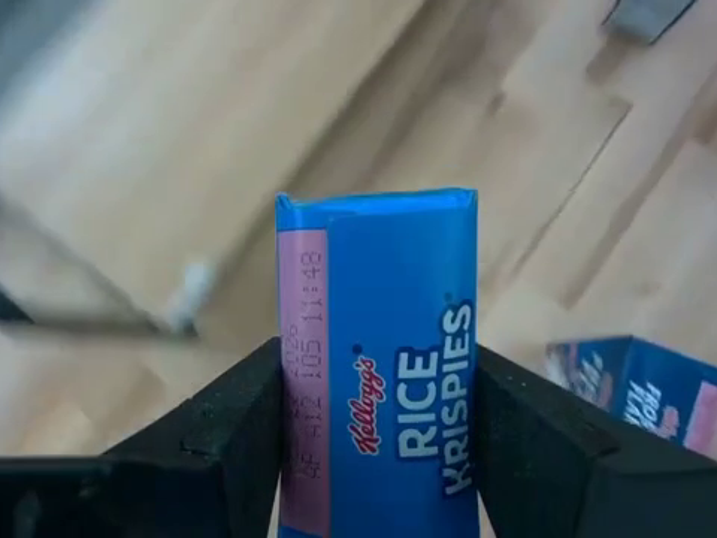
true distance point (x=662, y=372) to point (x=244, y=56) (cm): 30.9
true distance point (x=605, y=206) to point (x=163, y=51) (cm): 33.4
true distance point (x=187, y=63) to point (x=182, y=159) (cm): 7.2
point (x=187, y=63) distance to camera (cm): 33.3
deeper object, point (x=605, y=206) vs point (x=662, y=372): point (x=605, y=206)
